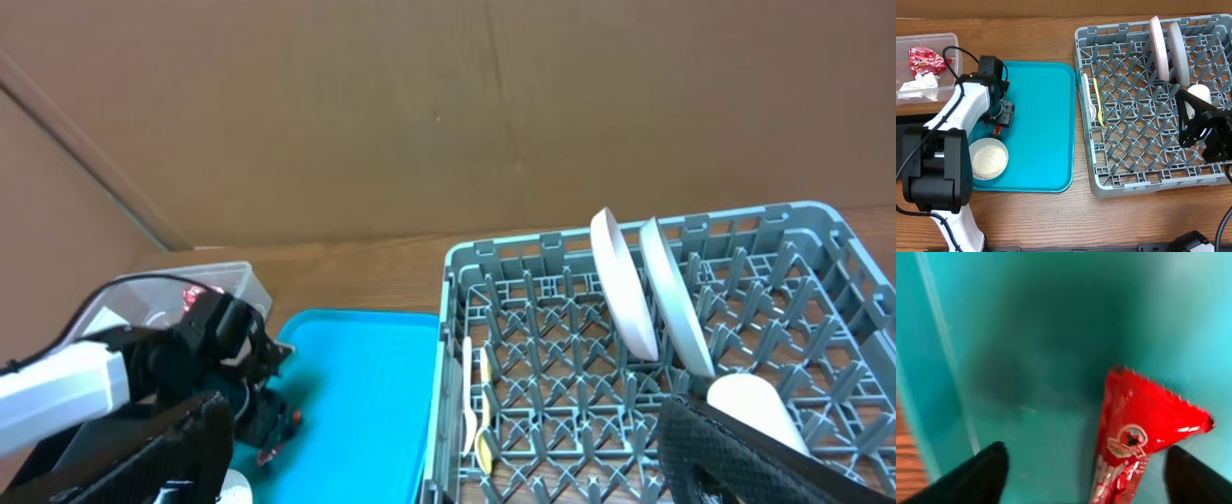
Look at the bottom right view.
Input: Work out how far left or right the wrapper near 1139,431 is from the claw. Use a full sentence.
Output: The left/right gap between the gripper fingers and the wrapper near 1139,431 measures 1.7 centimeters to the right.
